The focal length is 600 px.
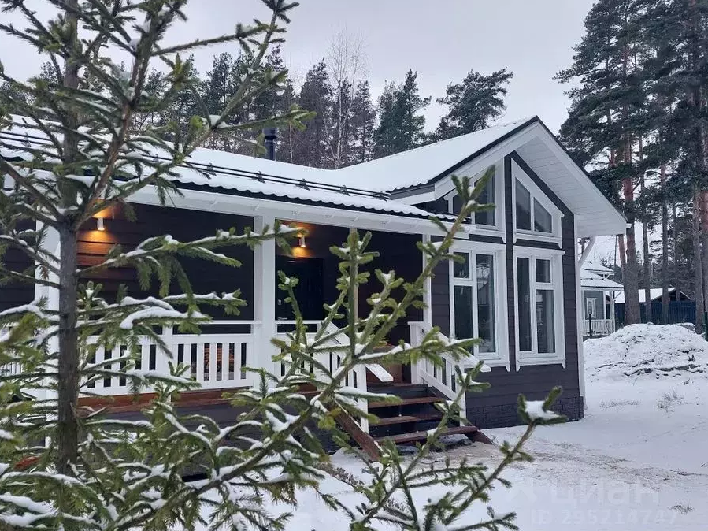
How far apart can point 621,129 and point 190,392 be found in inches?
751

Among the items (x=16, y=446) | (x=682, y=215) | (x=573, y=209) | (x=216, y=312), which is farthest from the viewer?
(x=682, y=215)

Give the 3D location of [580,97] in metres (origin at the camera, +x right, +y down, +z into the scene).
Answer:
(9.73, -7.24, 26.17)

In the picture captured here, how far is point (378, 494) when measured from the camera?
1.73 metres

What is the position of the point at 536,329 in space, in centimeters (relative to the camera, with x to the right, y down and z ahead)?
(311, 109, 1030)

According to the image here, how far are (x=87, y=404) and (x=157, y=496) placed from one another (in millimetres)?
3354

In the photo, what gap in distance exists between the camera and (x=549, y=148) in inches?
401

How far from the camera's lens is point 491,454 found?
23.0 ft

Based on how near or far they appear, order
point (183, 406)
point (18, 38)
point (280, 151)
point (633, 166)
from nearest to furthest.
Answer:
1. point (18, 38)
2. point (183, 406)
3. point (633, 166)
4. point (280, 151)

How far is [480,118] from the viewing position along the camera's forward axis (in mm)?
27584

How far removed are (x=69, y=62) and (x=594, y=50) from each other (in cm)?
2568

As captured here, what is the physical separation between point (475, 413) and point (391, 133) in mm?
20262

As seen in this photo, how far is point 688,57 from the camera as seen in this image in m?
19.5

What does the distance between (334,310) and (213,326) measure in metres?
5.85

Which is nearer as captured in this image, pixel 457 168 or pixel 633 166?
pixel 457 168

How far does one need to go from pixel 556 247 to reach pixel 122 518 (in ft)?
32.8

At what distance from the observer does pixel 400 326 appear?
9.61m

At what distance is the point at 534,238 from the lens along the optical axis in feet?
34.0

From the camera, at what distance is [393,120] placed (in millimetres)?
27931

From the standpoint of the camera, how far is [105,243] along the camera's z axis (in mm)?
7283

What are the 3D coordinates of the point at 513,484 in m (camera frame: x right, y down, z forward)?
(1.49, 2.04, 5.61)

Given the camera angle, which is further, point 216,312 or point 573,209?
point 573,209

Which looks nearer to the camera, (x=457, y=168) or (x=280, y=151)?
(x=457, y=168)
